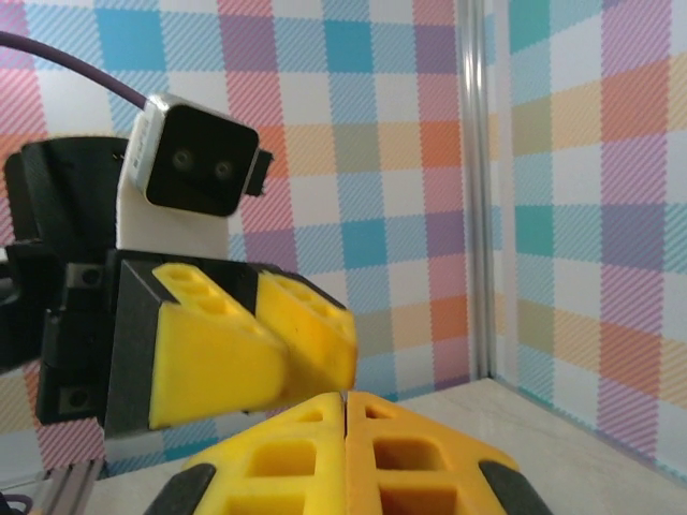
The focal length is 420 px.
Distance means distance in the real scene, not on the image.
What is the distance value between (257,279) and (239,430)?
2.152 ft

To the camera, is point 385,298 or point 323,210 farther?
point 385,298

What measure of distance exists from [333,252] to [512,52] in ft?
1.550

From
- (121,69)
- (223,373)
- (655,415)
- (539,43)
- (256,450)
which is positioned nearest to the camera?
(256,450)

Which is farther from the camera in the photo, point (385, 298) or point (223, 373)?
point (385, 298)

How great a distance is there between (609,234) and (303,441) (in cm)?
66.9

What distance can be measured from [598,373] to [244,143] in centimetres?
68.7

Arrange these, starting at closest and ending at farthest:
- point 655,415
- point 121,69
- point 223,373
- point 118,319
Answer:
point 223,373, point 118,319, point 655,415, point 121,69

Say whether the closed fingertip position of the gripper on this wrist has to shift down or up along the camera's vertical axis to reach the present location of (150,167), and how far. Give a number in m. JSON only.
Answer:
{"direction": "up", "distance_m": 0.069}

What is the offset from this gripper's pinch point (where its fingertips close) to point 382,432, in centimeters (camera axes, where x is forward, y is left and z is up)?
(-2.0, -0.6, 0.5)

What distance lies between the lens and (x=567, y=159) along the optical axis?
0.657 meters

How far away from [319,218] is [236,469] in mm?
696

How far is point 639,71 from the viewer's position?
0.540m

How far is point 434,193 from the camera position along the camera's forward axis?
0.824 meters

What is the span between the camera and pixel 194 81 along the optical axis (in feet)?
2.163

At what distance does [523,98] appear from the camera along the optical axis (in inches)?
28.44

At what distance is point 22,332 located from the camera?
0.744 ft

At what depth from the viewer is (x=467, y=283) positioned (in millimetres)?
873

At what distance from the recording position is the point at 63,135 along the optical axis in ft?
2.015

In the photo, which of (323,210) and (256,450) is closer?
(256,450)

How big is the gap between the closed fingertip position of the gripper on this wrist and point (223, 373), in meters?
0.038

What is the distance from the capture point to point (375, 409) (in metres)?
0.082

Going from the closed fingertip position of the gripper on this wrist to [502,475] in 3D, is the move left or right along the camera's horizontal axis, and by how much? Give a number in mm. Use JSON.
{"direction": "right", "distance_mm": 22}

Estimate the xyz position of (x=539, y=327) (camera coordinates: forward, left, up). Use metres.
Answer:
(0.755, -0.362, -0.124)

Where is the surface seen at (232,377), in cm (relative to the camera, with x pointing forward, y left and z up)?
(11.2, 2.8, -3.1)

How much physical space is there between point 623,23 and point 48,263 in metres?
0.699

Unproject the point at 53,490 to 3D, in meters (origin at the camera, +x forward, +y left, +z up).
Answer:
(0.602, 0.410, -0.334)
